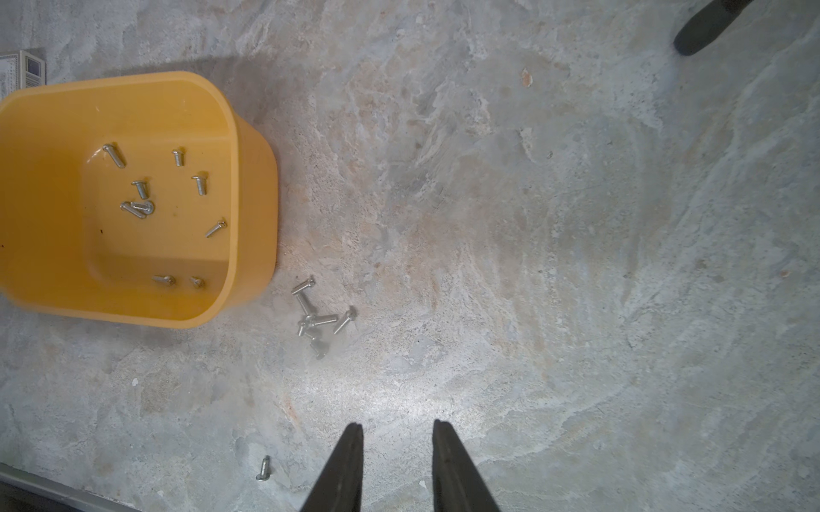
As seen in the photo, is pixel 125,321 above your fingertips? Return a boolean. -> true
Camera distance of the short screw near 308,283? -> about 254 millimeters
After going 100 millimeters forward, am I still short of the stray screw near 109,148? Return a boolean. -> true
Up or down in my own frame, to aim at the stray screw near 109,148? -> up
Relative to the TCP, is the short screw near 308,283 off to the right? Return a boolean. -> false
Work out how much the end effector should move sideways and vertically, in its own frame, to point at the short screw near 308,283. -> left: 81 millimeters; down: 35 millimeters
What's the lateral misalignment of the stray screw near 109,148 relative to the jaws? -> left: 287 millimeters
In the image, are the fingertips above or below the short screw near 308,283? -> below
